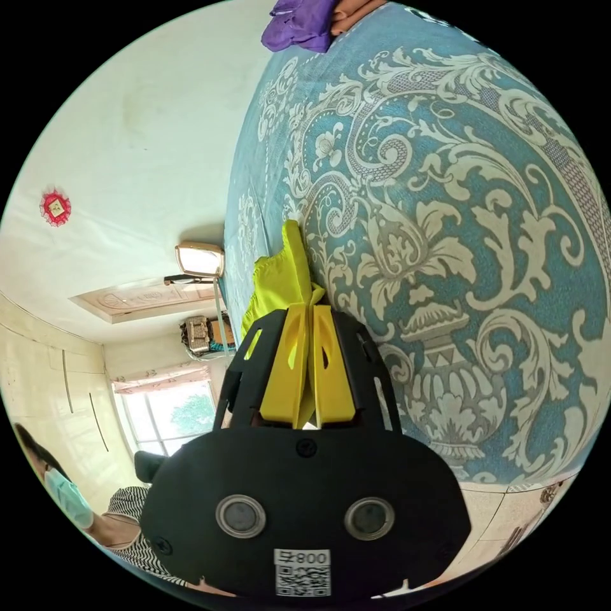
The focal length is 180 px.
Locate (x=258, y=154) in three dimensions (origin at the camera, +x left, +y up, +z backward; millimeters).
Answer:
(154, 484, -419)

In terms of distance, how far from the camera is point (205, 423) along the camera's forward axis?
133.09 inches

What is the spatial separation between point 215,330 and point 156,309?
119.9cm

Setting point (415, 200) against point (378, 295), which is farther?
point (378, 295)

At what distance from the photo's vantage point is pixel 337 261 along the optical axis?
204 mm

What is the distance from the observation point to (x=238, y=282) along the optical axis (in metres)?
0.971

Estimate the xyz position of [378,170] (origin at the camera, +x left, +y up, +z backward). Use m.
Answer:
(-0.065, 0.128, -0.127)

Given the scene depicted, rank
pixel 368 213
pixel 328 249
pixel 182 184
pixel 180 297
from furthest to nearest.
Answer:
pixel 180 297 → pixel 182 184 → pixel 328 249 → pixel 368 213

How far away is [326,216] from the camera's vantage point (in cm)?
20.8

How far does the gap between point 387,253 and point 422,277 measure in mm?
39

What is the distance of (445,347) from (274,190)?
39.7 centimetres

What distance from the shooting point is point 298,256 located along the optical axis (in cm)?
25.0

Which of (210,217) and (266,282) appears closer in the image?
(266,282)

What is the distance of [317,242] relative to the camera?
0.762 ft

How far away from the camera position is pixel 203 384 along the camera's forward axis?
354.8 centimetres

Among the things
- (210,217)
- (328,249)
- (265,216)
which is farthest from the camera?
(210,217)

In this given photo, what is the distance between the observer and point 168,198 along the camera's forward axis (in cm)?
78.6

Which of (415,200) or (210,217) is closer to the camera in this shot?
(415,200)

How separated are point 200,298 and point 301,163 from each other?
10.073 feet

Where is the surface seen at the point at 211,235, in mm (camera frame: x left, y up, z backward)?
(817, 623, -1309)

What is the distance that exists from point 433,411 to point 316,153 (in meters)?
0.331

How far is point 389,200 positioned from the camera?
5.00 inches

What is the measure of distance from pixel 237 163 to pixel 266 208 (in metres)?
0.555
